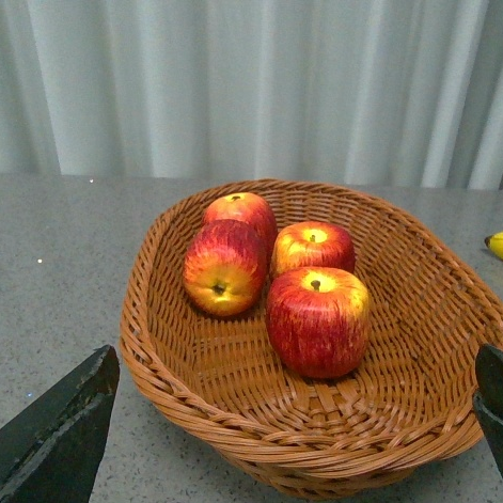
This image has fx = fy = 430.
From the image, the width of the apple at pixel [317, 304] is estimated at 6.5 centimetres.
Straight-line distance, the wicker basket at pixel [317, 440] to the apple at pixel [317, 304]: 9.5 centimetres.
